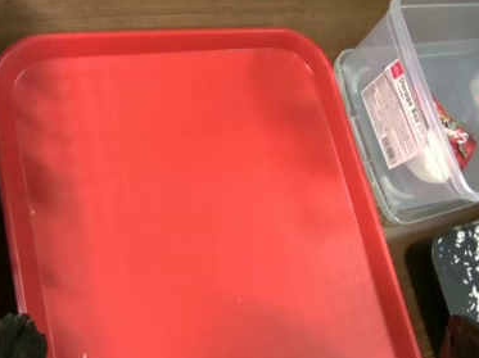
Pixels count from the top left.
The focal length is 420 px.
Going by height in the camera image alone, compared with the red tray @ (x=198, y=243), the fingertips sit lower.
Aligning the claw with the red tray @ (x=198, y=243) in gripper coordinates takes 1.4 inches left and 4.5 inches down.
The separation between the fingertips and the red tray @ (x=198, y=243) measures 9.6 inches.
